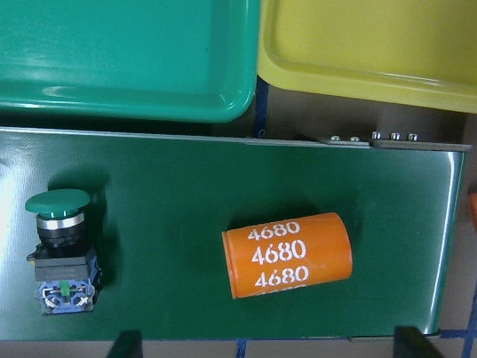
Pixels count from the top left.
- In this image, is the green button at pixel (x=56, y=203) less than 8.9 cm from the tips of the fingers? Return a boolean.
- false
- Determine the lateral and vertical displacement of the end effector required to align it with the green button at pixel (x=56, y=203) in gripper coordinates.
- left: 12.3 cm / up: 3.7 cm
